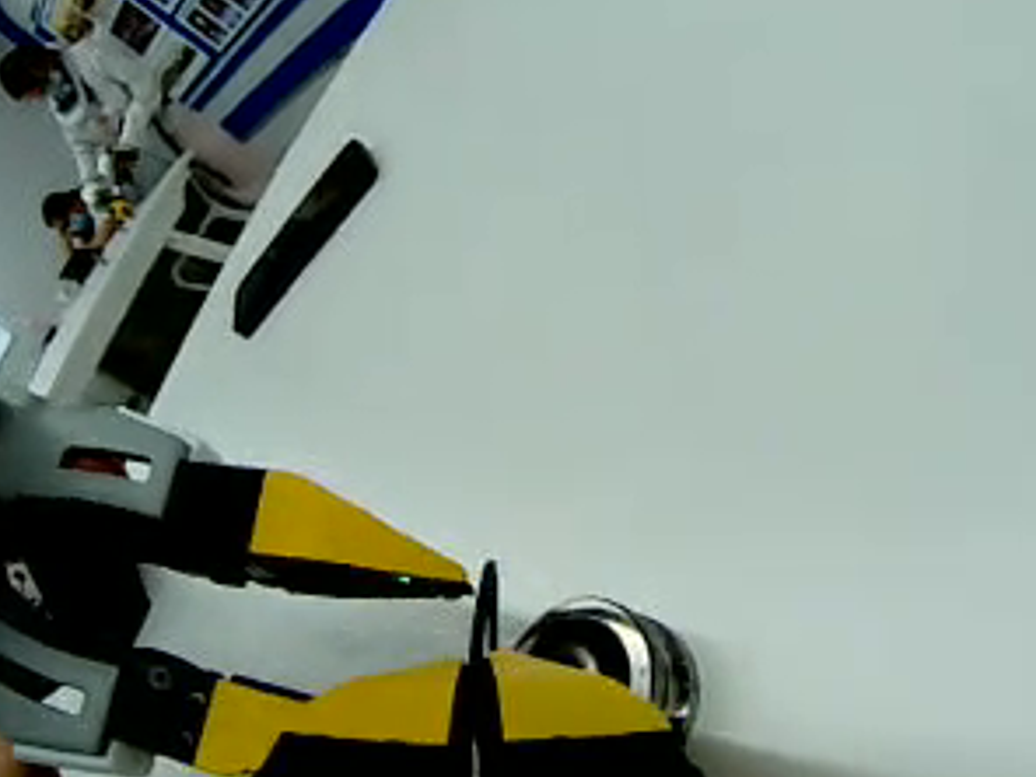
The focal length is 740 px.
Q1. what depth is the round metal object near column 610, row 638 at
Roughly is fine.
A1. Approximately 14 centimeters.

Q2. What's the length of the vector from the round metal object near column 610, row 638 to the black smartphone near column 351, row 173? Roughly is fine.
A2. Approximately 39 centimeters.

